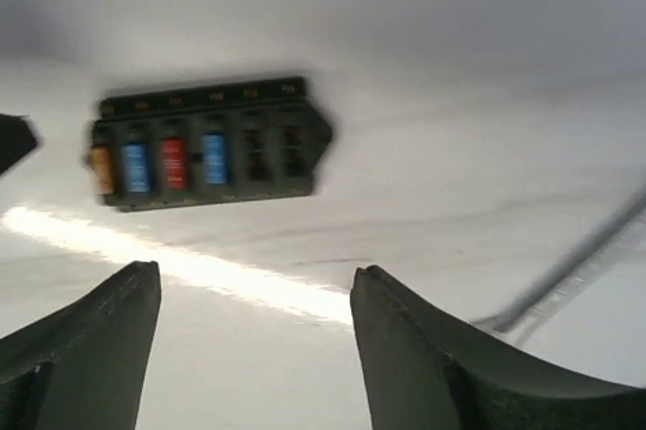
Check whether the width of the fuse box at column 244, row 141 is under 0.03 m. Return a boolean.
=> False
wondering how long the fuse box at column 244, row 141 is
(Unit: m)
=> 0.106 m
